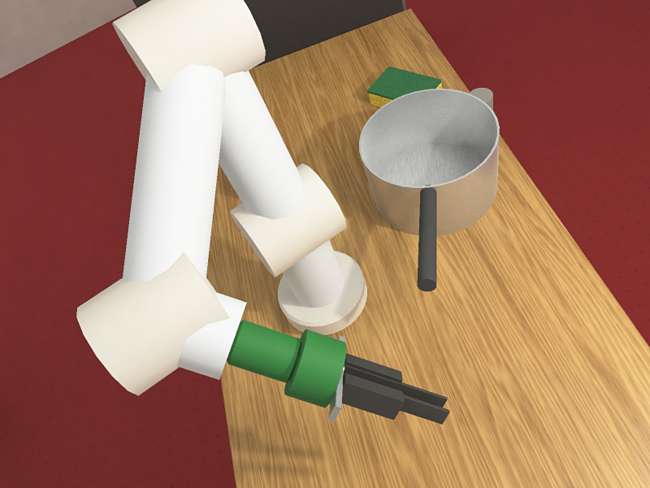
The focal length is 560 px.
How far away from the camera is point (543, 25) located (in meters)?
2.483

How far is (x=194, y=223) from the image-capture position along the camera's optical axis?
1.638 ft

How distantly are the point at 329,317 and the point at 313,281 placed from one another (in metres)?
0.069

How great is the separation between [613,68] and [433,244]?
197.5cm

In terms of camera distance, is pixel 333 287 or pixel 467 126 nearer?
pixel 333 287

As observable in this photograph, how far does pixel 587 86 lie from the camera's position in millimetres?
2206

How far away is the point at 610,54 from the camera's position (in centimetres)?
227.6

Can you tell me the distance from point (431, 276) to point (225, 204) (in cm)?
47.5

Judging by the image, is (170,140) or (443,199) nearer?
(170,140)

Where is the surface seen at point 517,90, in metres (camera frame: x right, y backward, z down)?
(0.783, -2.286, -0.622)

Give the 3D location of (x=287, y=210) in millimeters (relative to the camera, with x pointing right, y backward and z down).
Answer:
(-42, -632, -38)

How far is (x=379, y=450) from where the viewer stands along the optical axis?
0.682 metres

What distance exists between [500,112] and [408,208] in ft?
5.306

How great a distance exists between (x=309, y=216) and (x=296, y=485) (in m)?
0.326

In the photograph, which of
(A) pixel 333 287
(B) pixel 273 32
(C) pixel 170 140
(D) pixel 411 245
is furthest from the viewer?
(B) pixel 273 32

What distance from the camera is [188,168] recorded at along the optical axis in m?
0.496

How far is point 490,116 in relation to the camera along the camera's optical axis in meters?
0.817

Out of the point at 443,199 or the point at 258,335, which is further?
the point at 443,199

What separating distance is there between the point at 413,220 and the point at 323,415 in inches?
11.93

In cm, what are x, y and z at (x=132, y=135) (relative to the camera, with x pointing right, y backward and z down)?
(-94.0, -275.4, -53.0)

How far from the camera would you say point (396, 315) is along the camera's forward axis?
784 mm

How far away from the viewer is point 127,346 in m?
0.467

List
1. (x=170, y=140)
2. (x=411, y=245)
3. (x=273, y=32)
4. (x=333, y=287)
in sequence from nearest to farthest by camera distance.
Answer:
(x=170, y=140)
(x=333, y=287)
(x=411, y=245)
(x=273, y=32)
